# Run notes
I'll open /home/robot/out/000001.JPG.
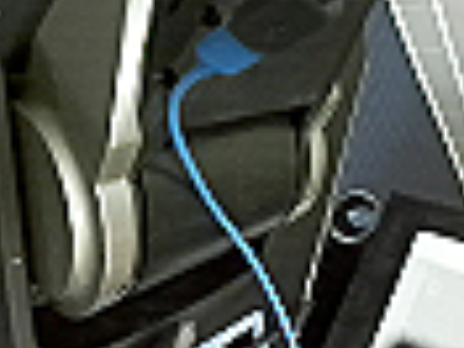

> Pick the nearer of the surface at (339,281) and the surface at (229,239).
Closer: the surface at (229,239)
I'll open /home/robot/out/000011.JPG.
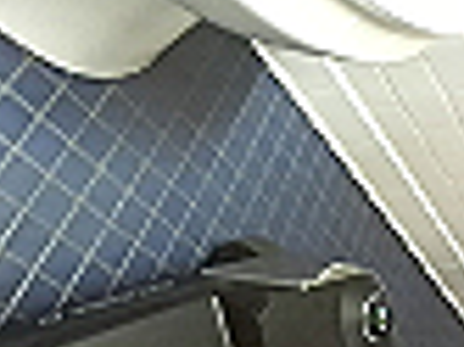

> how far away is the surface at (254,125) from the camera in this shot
Depth: 886 mm.
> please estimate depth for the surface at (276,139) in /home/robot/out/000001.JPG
It's 275 mm away.
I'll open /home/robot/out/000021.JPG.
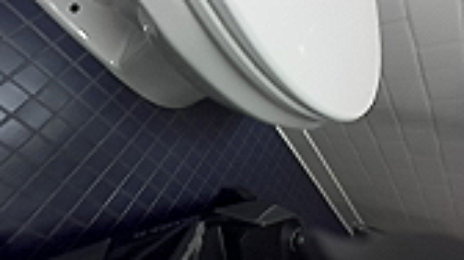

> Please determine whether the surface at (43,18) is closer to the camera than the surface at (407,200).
Yes.
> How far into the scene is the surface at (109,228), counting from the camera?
Depth: 570 mm.
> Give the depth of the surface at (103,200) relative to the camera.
Its depth is about 567 mm.
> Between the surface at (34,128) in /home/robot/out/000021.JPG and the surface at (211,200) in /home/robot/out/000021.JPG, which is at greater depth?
It's the surface at (211,200) in /home/robot/out/000021.JPG.
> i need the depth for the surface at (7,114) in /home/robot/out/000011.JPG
Approximately 598 mm.
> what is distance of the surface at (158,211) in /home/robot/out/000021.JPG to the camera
Depth: 653 mm.
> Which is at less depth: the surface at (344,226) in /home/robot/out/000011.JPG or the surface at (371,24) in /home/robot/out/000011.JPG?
The surface at (371,24) in /home/robot/out/000011.JPG is the nearer one.
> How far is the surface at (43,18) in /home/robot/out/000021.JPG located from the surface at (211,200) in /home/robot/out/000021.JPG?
About 609 mm.
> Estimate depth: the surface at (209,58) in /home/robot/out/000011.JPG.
Roughly 829 mm from the viewpoint.
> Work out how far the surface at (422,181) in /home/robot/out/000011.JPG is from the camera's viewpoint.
Approximately 1023 mm.
